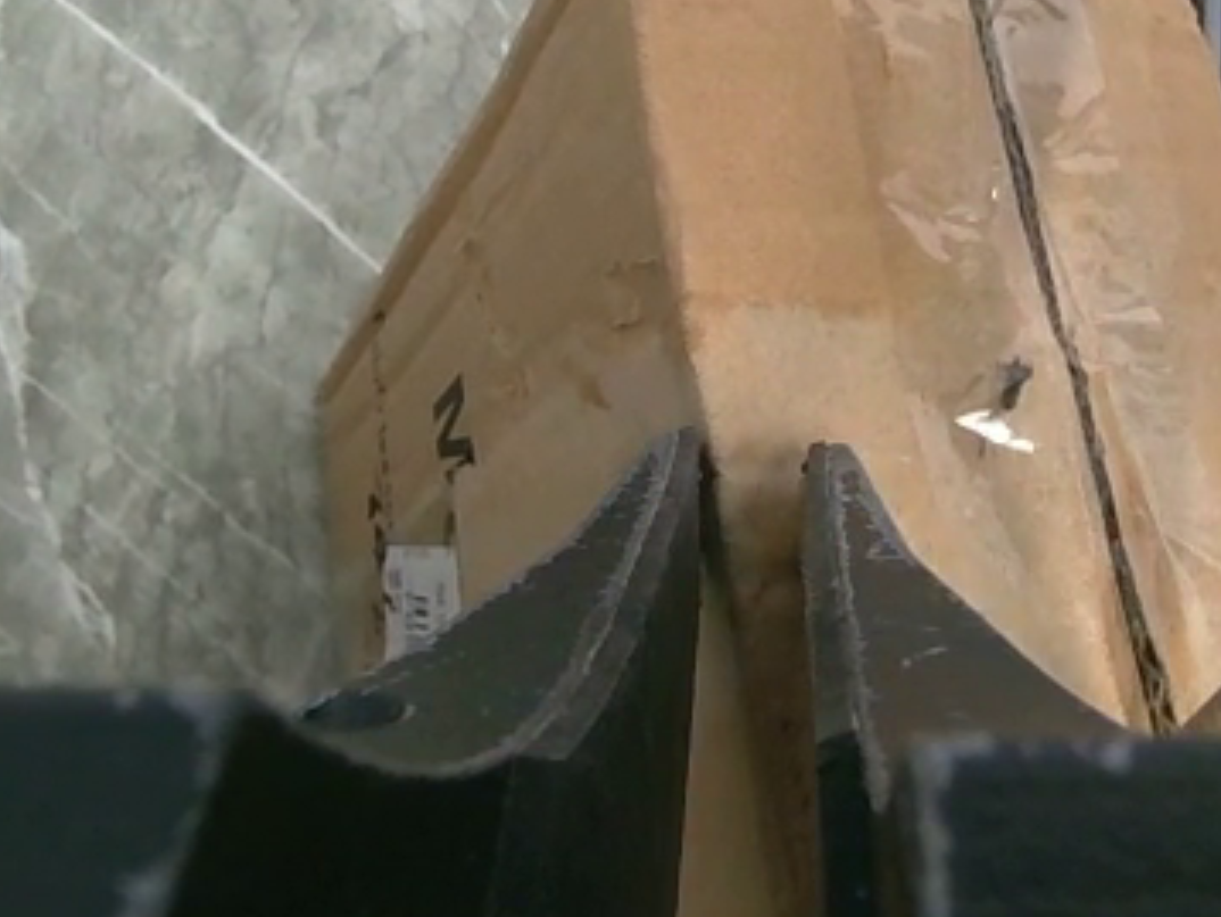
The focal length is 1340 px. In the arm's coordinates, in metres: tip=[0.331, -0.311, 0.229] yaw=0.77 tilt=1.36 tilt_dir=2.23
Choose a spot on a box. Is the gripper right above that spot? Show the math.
Box: at (864, 168)
Going straight down, the gripper lands at: (757, 473)
Error right in the image ≈ 0.012 m
Error up in the image ≈ 0.043 m
Image right, in the arm's axes = (cos(yaw), sin(yaw)) = (cos(0.77), sin(0.77)) = (0.718, 0.696)
Image up, in the arm's axes = (-sin(yaw), cos(yaw)) = (-0.696, 0.718)
Move = error right × image right + error up × image up = 0.012 × (0.718, 0.696) + 0.043 × (-0.696, 0.718) = (-0.021, 0.039) m
New position = tip + move = (0.331, -0.311) + (-0.021, 0.039) = (0.310, -0.272) m
Distance to move = √((-0.021)² + 0.039²) = 0.044 m
Lined up (within 0.02 m)? 0.044 ≥ 0.02, so no
